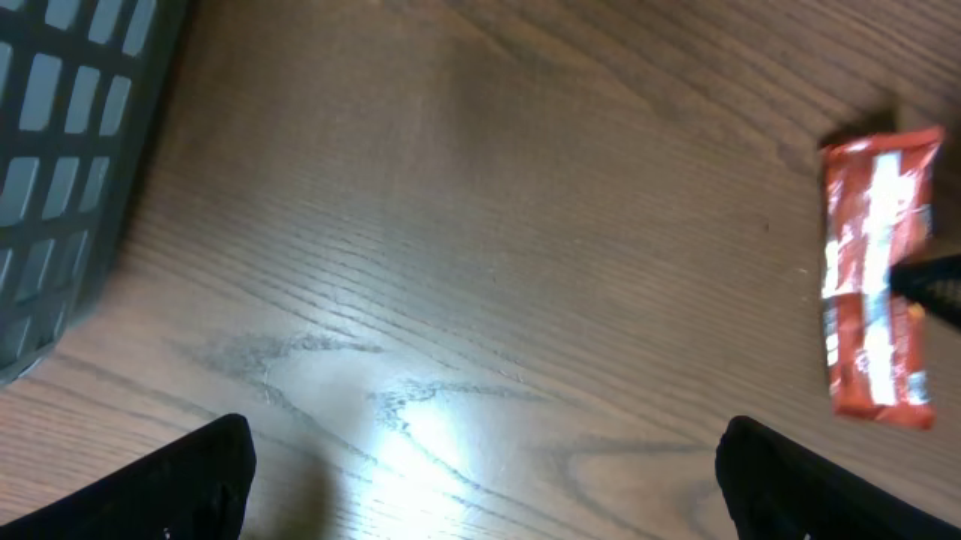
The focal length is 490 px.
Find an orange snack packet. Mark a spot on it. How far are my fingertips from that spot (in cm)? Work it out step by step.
Where the fingertips would meet: at (479, 443), depth ≈ 9.5 cm
Orange snack packet: at (876, 165), depth ≈ 27.4 cm
Forward = object depth - fingertip depth = 27.4 - 9.5 = 17.9 cm
Right of the fingertips ≈ 22.4 cm
Down from the fingertips ≈ -9.4 cm
Distance = √(forward² + right² + down²) = √(17.9² + 22.4² + (-9.4)²) = 30.2 cm
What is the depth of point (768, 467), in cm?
7.9
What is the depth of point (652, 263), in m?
0.293
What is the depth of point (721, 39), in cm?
27.1
